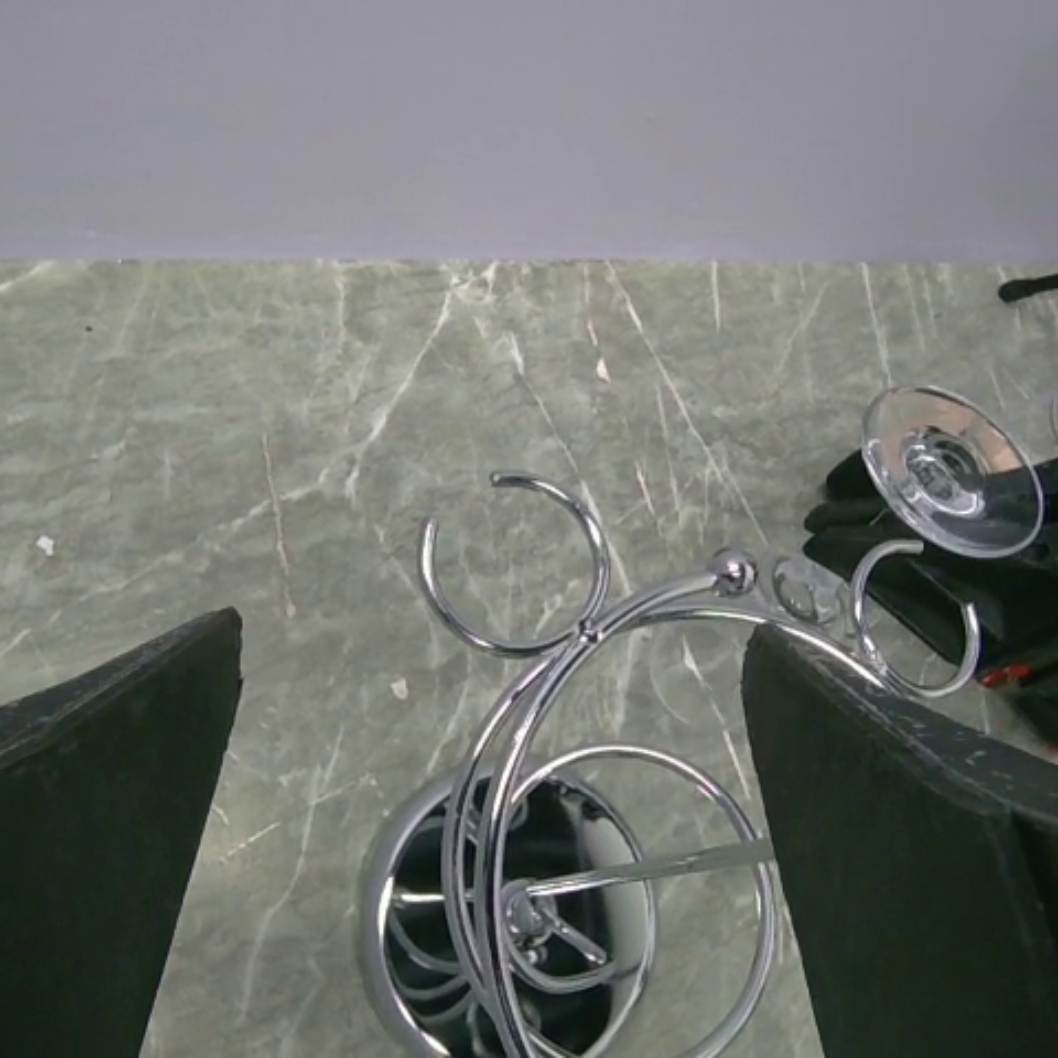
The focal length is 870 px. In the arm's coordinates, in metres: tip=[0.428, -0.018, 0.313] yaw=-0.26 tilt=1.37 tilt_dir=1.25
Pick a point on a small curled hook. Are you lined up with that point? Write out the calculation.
Small curled hook: pixel (505, 479)
Going straight down, the gripper lands at: (315, 847)
Error right in the image ≈ 0.081 m
Error up in the image ≈ 0.206 m
Image right, in the arm's axes = (cos(yaw), sin(yaw)) = (cos(-0.26), sin(-0.26)) = (0.966, -0.257)
Image up, in the arm's axes = (-sin(yaw), cos(yaw)) = (0.257, 0.966)
Move = error right × image right + error up × image up = 0.081 × (0.966, -0.257) + 0.206 × (0.257, 0.966) = (0.131, 0.178) m
Target = tip + move = (0.428, -0.018) + (0.131, 0.178) = (0.559, 0.160) m
Distance to move = √(0.131² + 0.178²) = 0.221 m
Lined up (within 0.02 m)? 0.221 ≥ 0.02, so no
